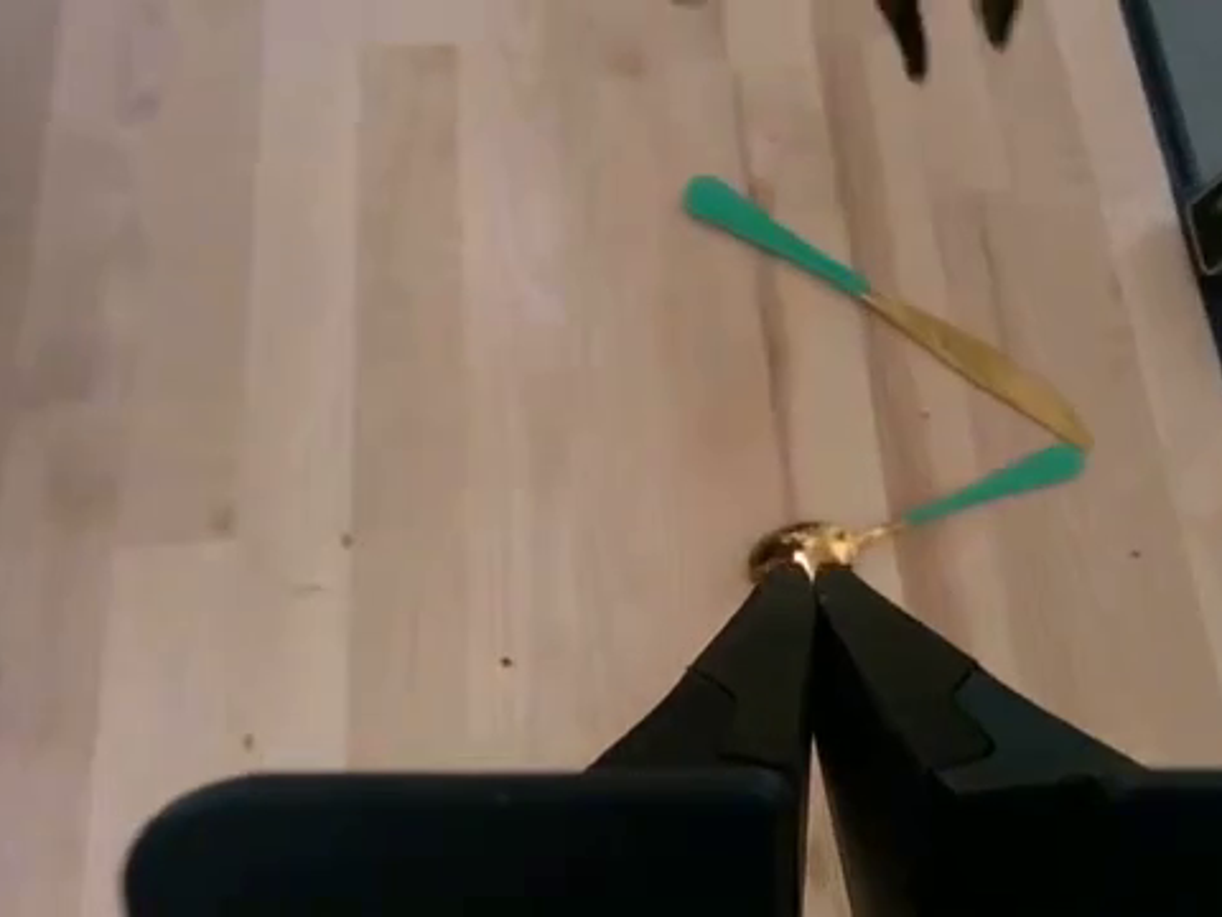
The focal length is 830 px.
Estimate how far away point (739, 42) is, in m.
0.437
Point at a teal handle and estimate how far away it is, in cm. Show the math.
Pixel: (714, 202)
Endpoints: (689, 189), (863, 278)
Span in pixels = sqrt((863 - 689)^2 + (278 - 189)^2) = 195 px
Physical span ≈ 9.7 cm
Depth = focal length * physical span / span in pixels = 830 * 9.7 / 195 = 41.3 cm
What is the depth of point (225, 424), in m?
0.352
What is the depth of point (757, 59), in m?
0.435
